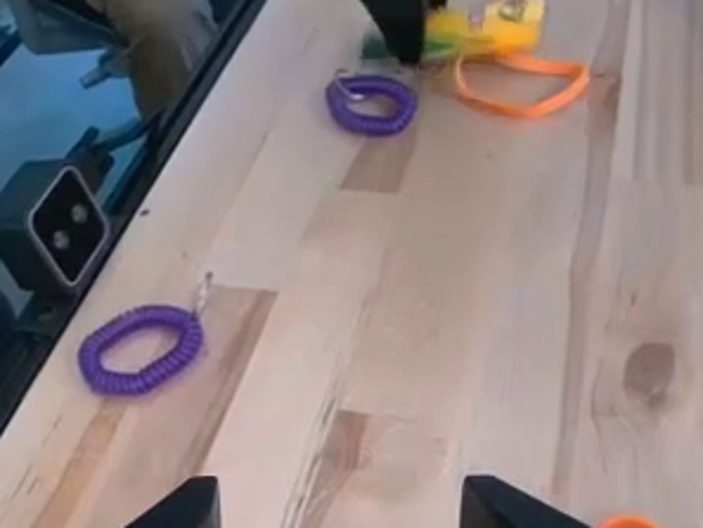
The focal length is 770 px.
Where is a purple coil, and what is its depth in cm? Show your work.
Position in the image: (155, 316)
Edges: (89, 382), (196, 315)
Size in the image = √((196 − 89)² + (382 − 315)²) = 126 px
Physical size ≈ 5.4 cm
Depth = focal length × physical size ÷ size in the image = 770 × 5.4 ÷ 126 = 33.0 cm
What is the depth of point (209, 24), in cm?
115.9
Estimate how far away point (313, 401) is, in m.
0.304
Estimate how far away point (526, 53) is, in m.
0.417
